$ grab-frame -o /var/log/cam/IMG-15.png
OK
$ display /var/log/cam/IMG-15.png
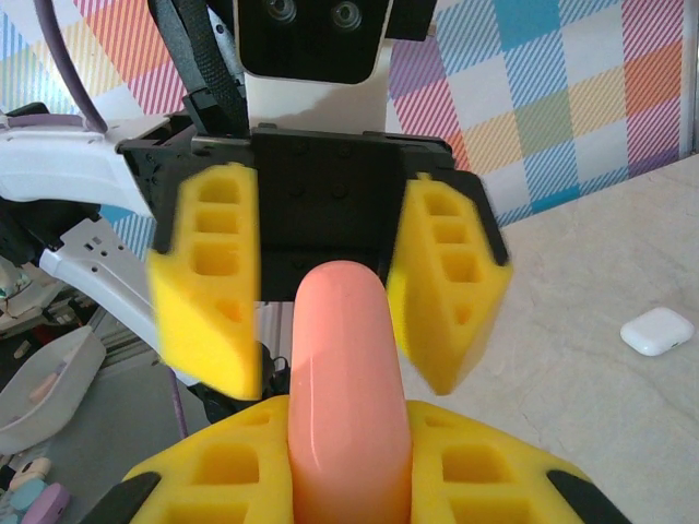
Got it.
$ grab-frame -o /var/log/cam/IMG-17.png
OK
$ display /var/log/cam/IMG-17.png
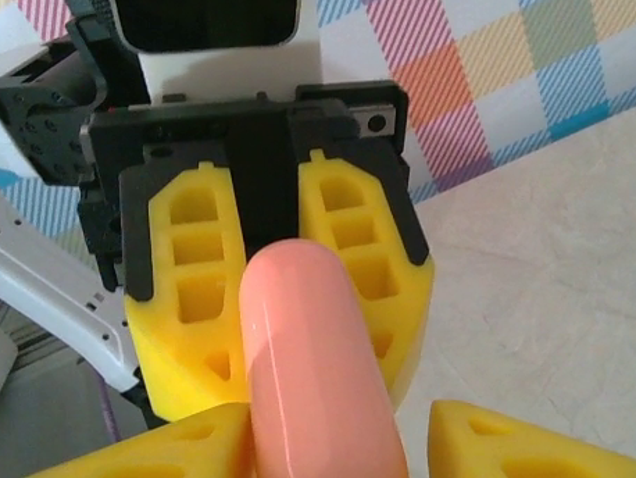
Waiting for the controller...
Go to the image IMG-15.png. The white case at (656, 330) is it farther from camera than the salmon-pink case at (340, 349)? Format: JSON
{"estimate": true}
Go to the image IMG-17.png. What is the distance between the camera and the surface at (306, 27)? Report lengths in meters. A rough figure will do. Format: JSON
{"estimate_m": 0.15}
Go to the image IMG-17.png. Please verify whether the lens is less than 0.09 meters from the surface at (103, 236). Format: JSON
{"estimate": false}
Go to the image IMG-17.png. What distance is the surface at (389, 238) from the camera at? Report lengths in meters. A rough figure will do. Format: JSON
{"estimate_m": 0.13}
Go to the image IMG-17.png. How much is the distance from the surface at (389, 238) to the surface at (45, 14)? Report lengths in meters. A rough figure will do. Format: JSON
{"estimate_m": 0.63}
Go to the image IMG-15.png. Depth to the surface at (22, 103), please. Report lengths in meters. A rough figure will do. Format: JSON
{"estimate_m": 0.61}
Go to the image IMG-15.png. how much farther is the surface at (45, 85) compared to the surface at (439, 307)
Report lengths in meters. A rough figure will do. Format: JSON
{"estimate_m": 0.50}
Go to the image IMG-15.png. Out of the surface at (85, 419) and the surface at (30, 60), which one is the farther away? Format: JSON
{"estimate": "surface at (85, 419)"}
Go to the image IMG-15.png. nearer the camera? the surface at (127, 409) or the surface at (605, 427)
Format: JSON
{"estimate": "surface at (605, 427)"}
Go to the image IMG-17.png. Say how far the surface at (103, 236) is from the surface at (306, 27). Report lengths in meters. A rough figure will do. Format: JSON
{"estimate_m": 0.08}
